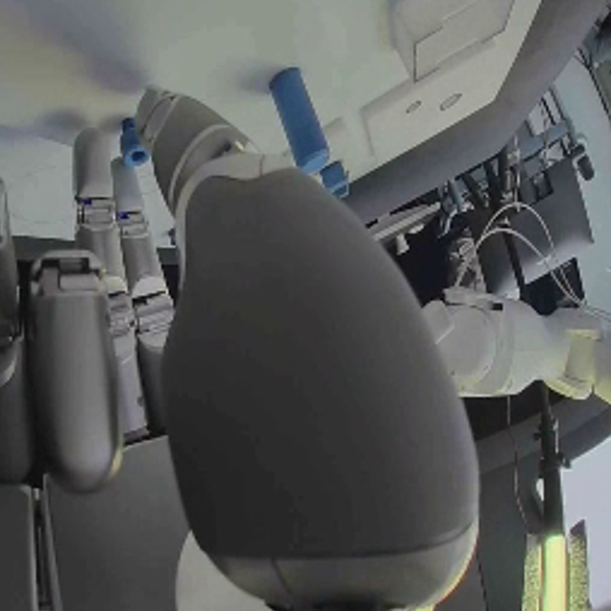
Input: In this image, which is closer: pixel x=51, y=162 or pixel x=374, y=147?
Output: pixel x=51, y=162
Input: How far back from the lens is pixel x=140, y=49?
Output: 0.08 meters
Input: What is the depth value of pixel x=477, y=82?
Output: 0.26 meters
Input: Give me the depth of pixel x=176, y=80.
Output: 0.11 meters
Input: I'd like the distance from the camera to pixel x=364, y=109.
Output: 0.23 meters
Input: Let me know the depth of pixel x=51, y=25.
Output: 0.06 meters
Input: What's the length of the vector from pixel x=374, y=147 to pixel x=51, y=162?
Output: 0.27 meters
